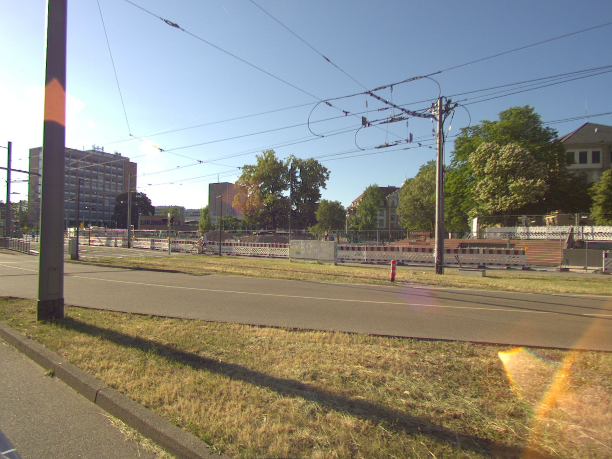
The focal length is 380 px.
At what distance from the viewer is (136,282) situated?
37.2 feet

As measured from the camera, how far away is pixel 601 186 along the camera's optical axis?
66113 mm

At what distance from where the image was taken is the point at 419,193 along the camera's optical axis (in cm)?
7944

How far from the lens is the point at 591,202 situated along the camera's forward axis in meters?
46.6

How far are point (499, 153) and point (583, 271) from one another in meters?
28.6

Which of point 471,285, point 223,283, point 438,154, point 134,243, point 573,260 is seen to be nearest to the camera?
point 223,283

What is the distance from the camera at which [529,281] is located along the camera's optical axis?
1573 cm

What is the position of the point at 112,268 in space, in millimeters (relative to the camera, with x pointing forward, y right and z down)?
(16118, -8440, 1663)

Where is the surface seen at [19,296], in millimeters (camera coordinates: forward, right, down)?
(8132, -6421, 1452)

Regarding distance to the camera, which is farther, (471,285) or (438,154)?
(438,154)

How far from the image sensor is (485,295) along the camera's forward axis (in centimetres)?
1119

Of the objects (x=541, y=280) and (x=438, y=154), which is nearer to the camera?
(x=541, y=280)

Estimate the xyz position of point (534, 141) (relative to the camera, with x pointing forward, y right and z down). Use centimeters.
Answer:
(5012, 2857, -1080)

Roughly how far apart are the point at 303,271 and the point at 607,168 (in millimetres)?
79184

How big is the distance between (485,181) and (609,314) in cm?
4371

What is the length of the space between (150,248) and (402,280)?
2973 centimetres

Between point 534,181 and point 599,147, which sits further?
point 599,147

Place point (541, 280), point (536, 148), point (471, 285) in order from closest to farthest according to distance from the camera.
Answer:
point (471, 285), point (541, 280), point (536, 148)

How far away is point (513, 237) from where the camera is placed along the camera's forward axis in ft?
106

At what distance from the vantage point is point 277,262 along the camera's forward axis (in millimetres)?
22766

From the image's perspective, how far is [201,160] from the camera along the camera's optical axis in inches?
790

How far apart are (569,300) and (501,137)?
154 ft

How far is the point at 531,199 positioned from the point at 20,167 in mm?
47104
